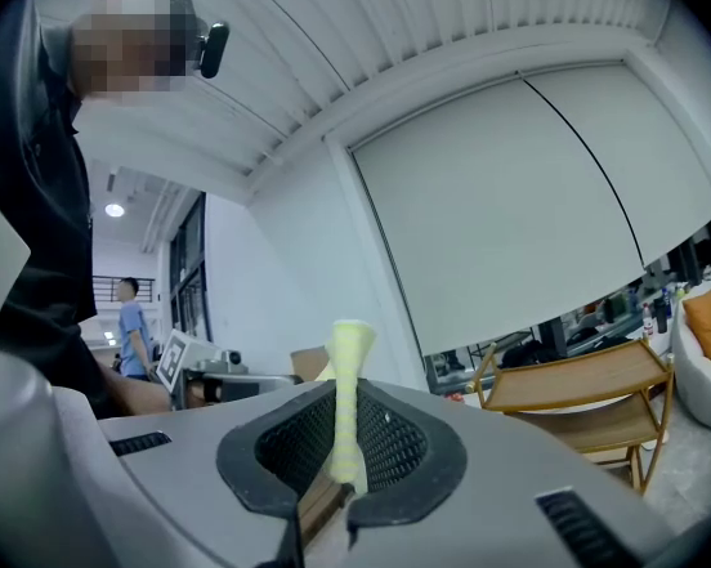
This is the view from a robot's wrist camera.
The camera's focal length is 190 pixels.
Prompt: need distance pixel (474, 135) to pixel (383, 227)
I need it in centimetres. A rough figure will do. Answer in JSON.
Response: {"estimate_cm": 99}

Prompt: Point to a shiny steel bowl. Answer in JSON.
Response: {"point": null}

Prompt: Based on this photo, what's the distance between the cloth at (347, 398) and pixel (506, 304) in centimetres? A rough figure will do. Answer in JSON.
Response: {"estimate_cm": 128}

